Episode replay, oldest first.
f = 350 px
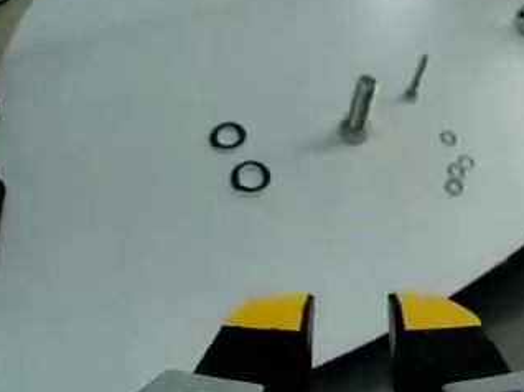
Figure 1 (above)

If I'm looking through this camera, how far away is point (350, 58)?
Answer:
15.8 in
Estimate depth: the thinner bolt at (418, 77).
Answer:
13.2 in
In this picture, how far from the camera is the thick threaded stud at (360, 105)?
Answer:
11.7 in
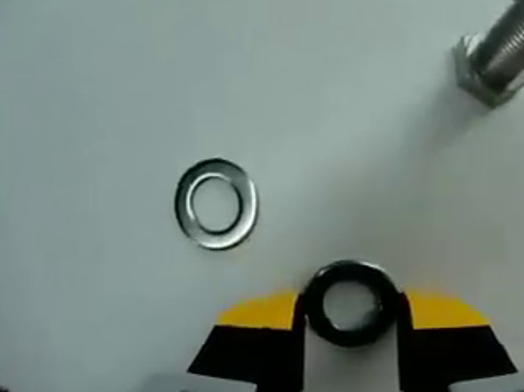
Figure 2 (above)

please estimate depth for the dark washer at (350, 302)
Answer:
5.1 in
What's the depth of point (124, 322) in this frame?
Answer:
6.2 in
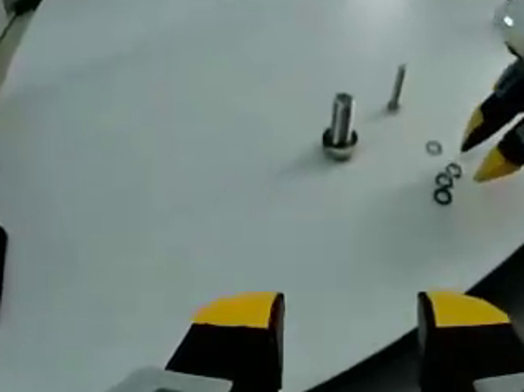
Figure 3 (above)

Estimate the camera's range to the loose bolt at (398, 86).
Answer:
13.4 in
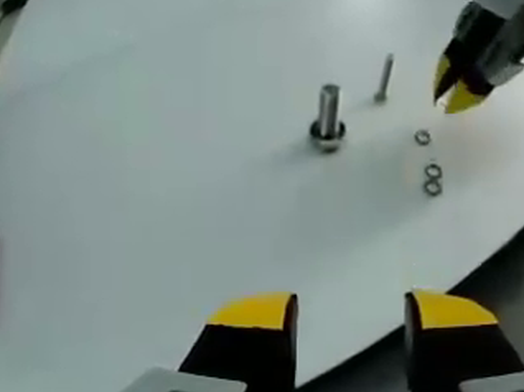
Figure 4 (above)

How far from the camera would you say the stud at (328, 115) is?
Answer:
12.0 in
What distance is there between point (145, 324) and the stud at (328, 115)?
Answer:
9.5 in
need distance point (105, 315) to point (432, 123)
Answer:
15.0 in
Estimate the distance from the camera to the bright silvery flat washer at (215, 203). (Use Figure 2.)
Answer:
5.7 in
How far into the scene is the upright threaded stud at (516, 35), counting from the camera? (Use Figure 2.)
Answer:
2.9 in
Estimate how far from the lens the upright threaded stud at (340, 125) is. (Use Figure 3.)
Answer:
12.1 in
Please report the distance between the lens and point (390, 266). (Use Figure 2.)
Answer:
4.9 in
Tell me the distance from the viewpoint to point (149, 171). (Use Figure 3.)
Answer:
13.8 in
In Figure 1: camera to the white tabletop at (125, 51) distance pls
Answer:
16.4 in
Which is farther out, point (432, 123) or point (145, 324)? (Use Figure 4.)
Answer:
Point (432, 123)
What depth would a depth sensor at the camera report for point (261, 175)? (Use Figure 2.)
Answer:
5.5 in
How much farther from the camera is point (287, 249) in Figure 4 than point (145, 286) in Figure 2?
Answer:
5.2 in
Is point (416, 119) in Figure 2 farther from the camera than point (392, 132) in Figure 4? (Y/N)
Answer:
N
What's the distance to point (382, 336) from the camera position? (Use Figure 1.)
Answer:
9.3 in
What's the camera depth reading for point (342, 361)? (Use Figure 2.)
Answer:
5.1 in
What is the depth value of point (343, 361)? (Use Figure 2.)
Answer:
5.1 in
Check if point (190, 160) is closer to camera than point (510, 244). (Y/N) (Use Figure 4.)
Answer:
N
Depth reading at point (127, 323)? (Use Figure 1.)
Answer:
9.7 in
